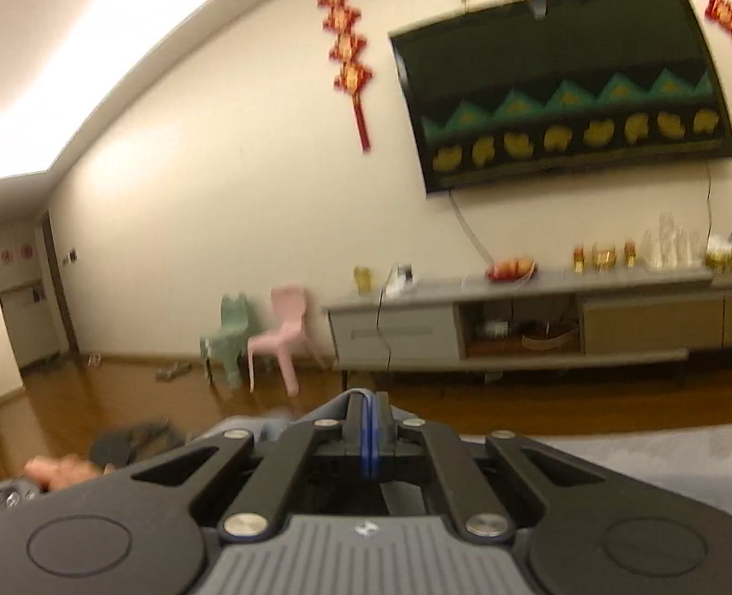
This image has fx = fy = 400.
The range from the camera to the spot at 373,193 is 6.8 ft.
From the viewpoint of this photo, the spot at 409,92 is 5.6 ft away.
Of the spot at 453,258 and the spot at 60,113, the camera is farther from the spot at 60,113.
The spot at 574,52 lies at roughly 4.3 ft from the camera.
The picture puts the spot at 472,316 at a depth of 5.6 ft.
